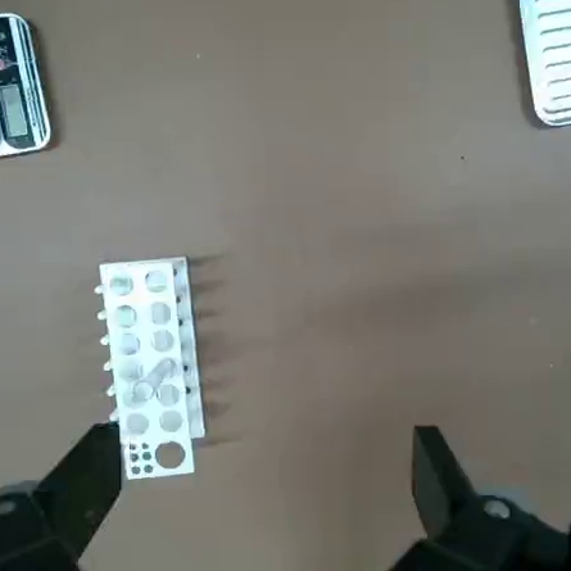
Prompt: At what distance from the camera does the test tube appear? Give it in millimetres. Roughly is fine. Answer in JSON.
Response: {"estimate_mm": 512}

Prompt: How far sideways must you move the gripper to be aligned with the test tube? Give it in millimetres. Roughly is fine. Answer in JSON. Positive means left.
Response: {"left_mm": 142}

